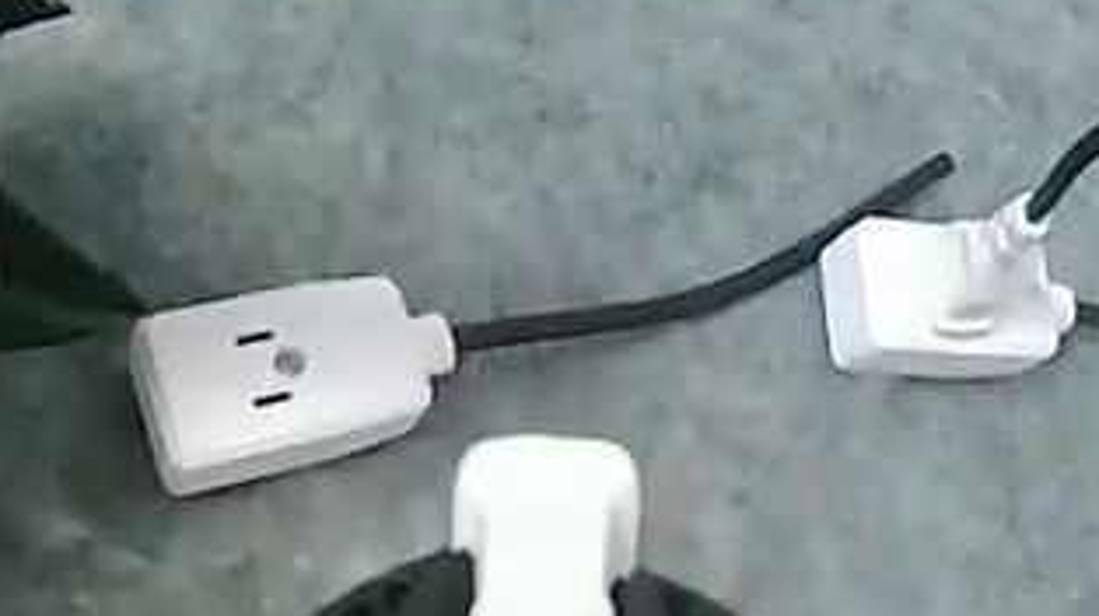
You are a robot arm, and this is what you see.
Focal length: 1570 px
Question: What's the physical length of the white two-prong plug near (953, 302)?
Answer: 5.2 cm

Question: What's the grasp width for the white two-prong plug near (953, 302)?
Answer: 3.4 cm

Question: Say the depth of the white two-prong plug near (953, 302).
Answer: 33.6 cm

